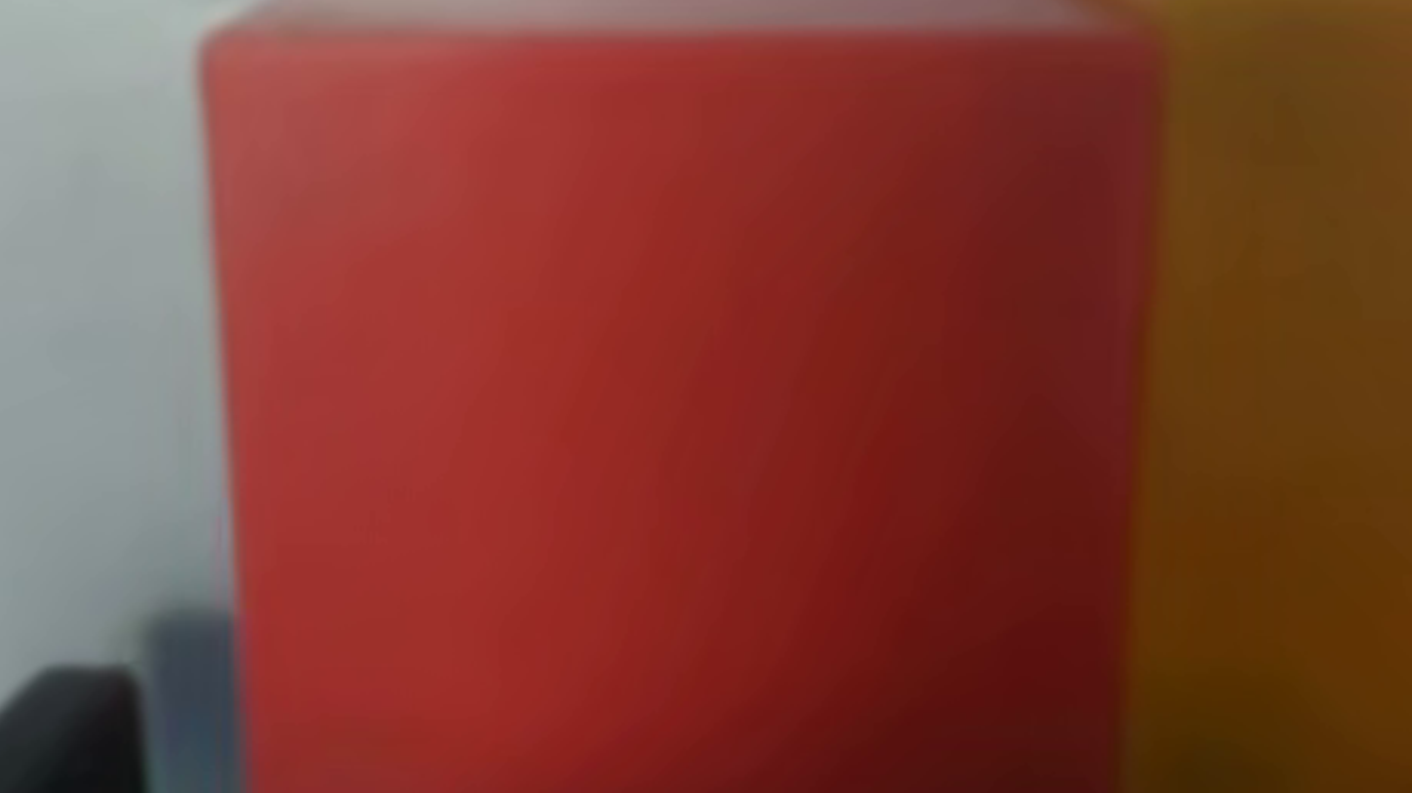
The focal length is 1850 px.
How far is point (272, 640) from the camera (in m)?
0.093
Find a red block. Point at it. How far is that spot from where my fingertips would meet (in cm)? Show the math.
Where the fingertips would meet: at (582, 758), depth ≈ 12.0 cm
Red block: at (684, 293), depth ≈ 8.6 cm
Ahead = object depth - fingertip depth = 8.6 - 12.0 = -3.4 cm
Right of the fingertips ≈ 0.3 cm
Down from the fingertips ≈ -3.0 cm
Straight-line distance = √(ahead² + right² + down²) = √((-3.4)² + 0.3² + (-3.0)²) = 4.5 cm
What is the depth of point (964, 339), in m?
0.086
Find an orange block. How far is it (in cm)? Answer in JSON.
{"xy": [1321, 508], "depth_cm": 8.8}
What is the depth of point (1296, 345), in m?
0.086
